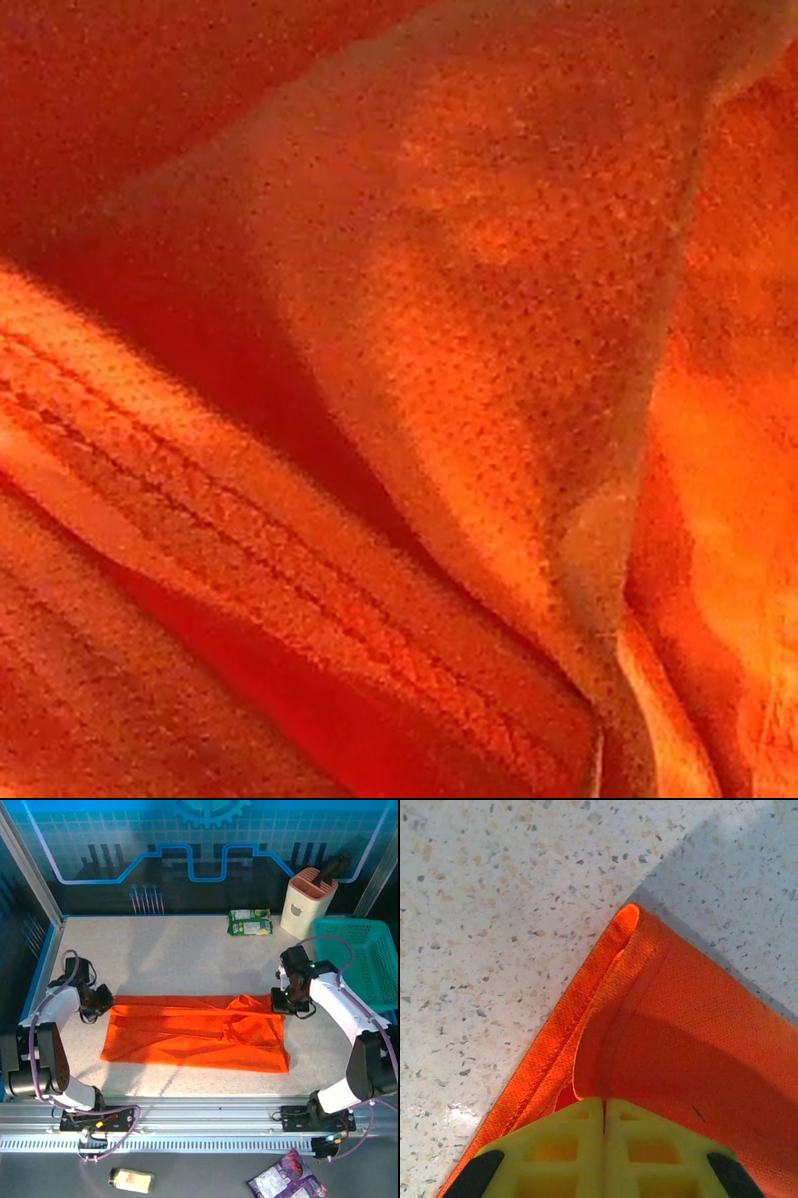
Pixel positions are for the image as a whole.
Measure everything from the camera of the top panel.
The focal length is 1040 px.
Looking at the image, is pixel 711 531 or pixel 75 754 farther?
pixel 711 531

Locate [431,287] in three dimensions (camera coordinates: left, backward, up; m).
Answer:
(-0.004, -0.118, 0.012)

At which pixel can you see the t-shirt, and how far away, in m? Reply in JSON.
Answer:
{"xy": [242, 377], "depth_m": 0.137}

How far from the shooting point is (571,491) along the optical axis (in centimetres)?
11.1

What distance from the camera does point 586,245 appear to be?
0.11 meters

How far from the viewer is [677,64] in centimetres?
11.9

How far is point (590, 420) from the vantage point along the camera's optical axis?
11.2 cm

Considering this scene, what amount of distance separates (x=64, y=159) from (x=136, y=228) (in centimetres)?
4.7

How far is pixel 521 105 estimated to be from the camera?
121 millimetres

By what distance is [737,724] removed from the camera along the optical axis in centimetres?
17.7

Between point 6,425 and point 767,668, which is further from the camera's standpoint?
point 767,668

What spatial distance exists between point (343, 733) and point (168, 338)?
5.6cm

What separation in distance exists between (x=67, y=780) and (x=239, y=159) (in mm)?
80

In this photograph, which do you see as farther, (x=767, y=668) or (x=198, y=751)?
(x=767, y=668)

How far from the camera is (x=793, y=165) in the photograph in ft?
0.51

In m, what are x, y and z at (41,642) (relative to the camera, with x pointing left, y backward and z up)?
(0.043, -0.131, -0.030)

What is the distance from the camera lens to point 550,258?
11.5 centimetres

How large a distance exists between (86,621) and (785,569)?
108 millimetres
